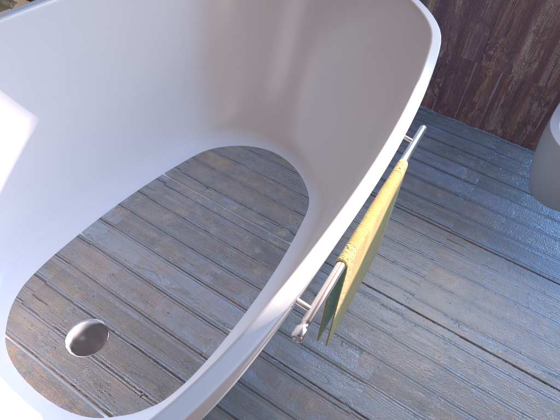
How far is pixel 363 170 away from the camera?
147 cm

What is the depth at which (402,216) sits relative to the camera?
1834 mm

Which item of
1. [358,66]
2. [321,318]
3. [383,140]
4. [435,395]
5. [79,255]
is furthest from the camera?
[358,66]

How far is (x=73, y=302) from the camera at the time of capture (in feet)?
4.94

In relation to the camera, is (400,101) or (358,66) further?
(358,66)

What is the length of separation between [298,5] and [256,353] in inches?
57.2

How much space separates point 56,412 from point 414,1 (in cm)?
162

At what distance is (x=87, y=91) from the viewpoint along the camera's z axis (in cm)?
164

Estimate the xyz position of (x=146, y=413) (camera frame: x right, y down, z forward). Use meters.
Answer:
(-0.35, 0.54, 1.29)

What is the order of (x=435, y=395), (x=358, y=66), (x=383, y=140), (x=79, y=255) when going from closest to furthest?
(x=383, y=140), (x=435, y=395), (x=79, y=255), (x=358, y=66)

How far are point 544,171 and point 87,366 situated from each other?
1616 millimetres

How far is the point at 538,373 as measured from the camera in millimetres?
1442

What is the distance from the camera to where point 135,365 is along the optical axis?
1.38 m

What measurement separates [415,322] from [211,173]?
0.95 meters

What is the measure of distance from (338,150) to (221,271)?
66 cm

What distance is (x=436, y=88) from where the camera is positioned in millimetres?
2233

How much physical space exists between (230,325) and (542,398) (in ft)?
3.04

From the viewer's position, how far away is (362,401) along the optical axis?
1.35 meters

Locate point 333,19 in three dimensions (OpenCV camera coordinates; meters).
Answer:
(0.20, -0.73, 1.86)

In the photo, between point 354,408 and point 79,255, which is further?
point 79,255

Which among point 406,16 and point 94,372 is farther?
point 406,16

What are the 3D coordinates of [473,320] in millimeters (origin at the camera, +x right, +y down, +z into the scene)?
(617, 354, 1548)

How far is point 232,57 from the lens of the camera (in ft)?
6.46
